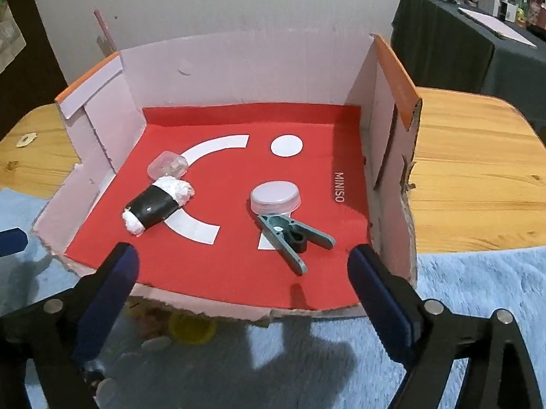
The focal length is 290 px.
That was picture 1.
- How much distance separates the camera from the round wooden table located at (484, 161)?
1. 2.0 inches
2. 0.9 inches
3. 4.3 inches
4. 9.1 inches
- 4.
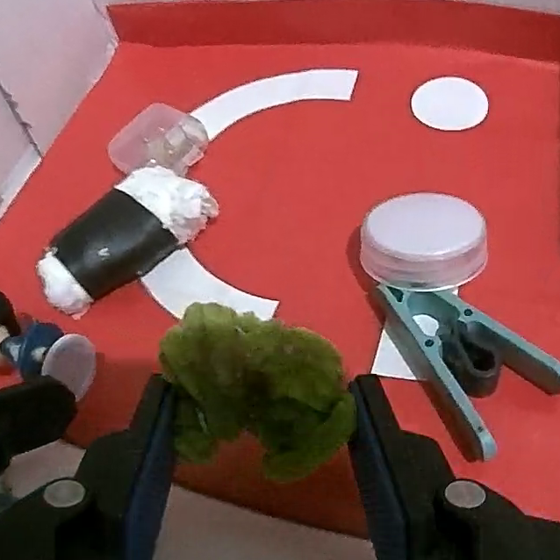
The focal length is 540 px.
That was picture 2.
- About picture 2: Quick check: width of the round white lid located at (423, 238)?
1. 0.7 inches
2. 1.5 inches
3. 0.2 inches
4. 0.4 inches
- 2.
